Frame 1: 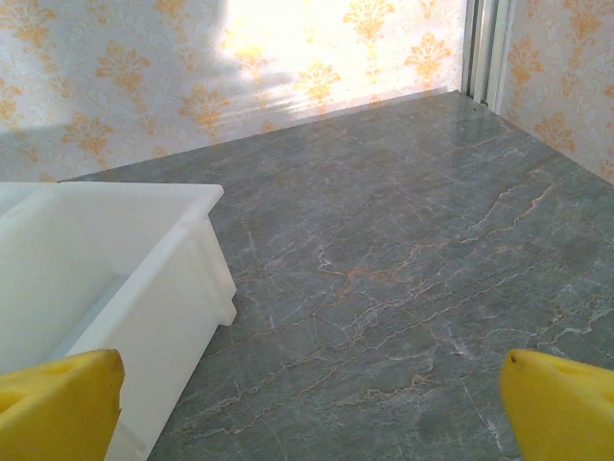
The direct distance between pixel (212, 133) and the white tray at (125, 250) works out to 26.2 centimetres.
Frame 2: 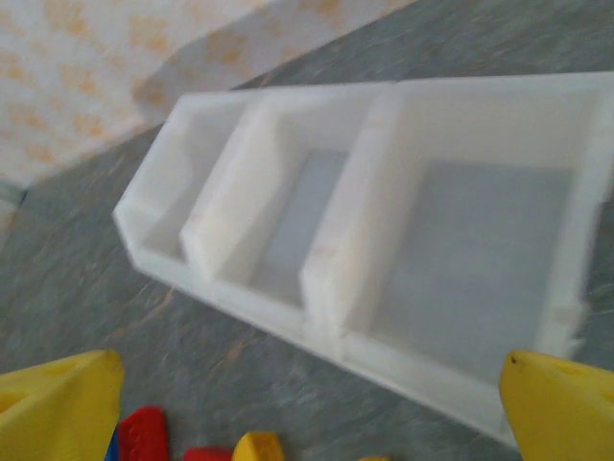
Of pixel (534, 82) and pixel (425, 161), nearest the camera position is pixel (534, 82).
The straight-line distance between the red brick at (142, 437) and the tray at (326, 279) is 21.9 centimetres.
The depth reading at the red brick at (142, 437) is 29.7 centimetres.
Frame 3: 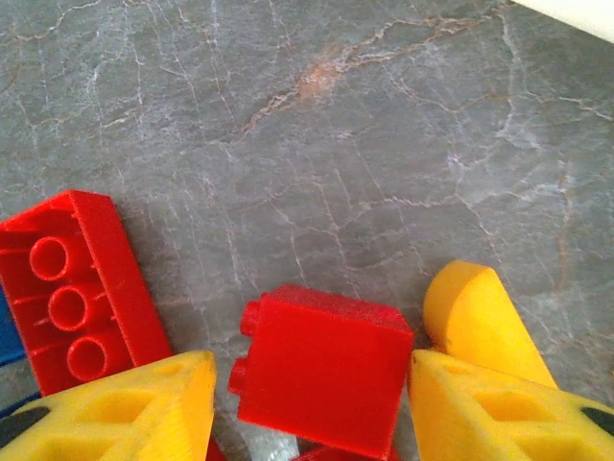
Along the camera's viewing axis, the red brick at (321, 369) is 9.1 centimetres out.
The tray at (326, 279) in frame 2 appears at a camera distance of 20.8 centimetres.
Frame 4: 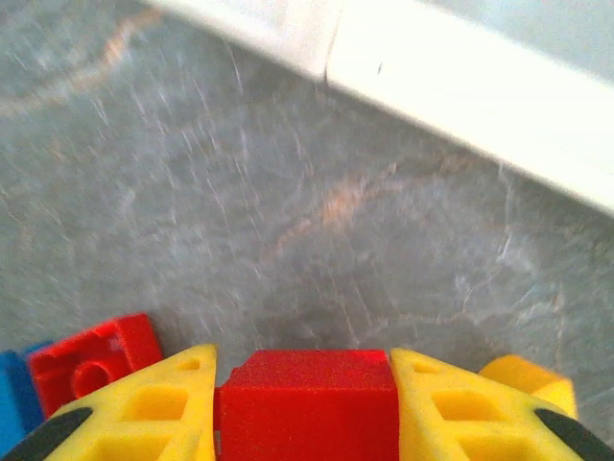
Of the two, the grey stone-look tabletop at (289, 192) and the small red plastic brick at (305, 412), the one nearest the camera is the small red plastic brick.
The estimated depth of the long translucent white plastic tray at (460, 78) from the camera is 10.2 centimetres.
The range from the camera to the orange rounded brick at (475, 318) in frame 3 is 8.7 centimetres.
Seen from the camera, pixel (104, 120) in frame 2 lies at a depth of 59.1 centimetres.
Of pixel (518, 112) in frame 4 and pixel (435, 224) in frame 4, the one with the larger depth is pixel (435, 224) in frame 4.
